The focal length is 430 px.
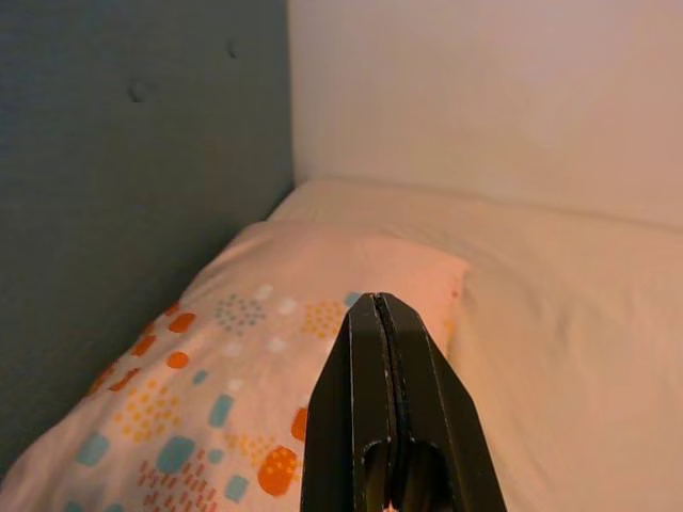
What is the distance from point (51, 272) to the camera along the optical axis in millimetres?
382

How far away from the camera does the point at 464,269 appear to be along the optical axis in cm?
65.2

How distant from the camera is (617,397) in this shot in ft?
1.691

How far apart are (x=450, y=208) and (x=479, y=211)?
55 millimetres

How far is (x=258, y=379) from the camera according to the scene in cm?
38.1

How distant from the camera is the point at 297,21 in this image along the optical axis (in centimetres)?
79.5

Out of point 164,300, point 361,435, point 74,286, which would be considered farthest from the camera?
point 164,300

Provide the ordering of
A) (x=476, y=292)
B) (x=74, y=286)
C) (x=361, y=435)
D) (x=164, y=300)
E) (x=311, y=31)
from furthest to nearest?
(x=311, y=31), (x=476, y=292), (x=164, y=300), (x=74, y=286), (x=361, y=435)

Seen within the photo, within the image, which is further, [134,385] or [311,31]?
[311,31]

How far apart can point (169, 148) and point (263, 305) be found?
0.710 ft

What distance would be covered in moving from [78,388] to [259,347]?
19.8 centimetres

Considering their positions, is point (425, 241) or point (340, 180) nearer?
point (425, 241)

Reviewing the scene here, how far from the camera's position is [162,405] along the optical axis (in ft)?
1.203

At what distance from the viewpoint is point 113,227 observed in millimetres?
444

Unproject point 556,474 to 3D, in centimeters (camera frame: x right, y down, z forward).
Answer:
(21.8, 22.8, 44.5)

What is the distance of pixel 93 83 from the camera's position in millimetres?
382

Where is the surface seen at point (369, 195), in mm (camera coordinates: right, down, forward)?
(54, -109, 877)

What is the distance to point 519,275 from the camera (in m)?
0.702

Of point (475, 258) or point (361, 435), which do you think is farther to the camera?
point (475, 258)

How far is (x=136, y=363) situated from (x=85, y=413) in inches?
2.26

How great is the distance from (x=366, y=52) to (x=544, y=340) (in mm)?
572

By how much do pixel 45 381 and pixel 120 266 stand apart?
127 millimetres

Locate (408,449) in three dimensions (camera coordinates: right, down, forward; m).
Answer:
(0.010, 0.031, 0.068)
